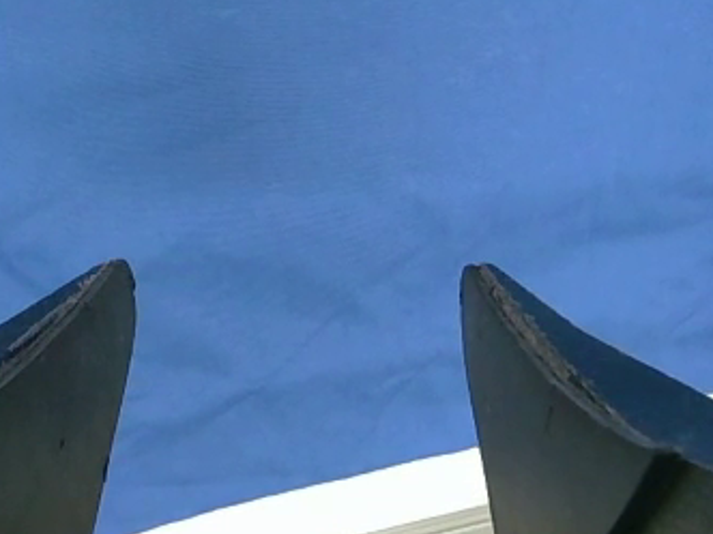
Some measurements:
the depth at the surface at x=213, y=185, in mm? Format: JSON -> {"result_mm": 304}
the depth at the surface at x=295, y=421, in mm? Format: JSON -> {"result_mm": 384}
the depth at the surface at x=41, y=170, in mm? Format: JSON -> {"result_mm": 280}
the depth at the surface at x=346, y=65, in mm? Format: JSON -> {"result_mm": 294}
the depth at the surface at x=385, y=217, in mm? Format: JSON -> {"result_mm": 336}
